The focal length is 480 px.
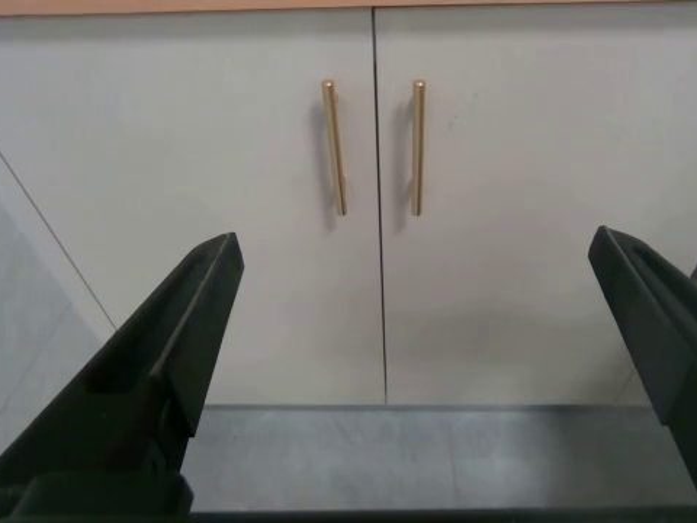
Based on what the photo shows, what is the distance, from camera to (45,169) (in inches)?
19.26

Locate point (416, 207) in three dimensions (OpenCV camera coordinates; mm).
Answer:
(71, -56, 484)

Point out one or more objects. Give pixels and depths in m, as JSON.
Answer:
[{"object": "cabinet doors", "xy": [391, 263], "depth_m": 0.552}]

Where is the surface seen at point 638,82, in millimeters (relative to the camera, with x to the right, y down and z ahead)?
(252, -156, 390)

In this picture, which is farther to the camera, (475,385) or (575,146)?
(475,385)

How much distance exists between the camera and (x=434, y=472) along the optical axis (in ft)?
2.606

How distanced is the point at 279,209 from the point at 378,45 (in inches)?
7.79

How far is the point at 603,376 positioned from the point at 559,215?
35.9 centimetres

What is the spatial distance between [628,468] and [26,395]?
910 millimetres

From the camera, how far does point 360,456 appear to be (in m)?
0.823

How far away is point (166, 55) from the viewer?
40.1 cm

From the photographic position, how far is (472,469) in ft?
2.599

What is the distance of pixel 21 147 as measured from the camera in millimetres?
475

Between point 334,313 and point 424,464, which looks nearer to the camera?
point 334,313

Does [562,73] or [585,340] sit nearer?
[562,73]

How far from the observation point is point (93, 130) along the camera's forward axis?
0.455m

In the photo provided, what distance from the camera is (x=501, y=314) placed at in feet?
1.995

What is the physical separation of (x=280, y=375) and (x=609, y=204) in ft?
1.663
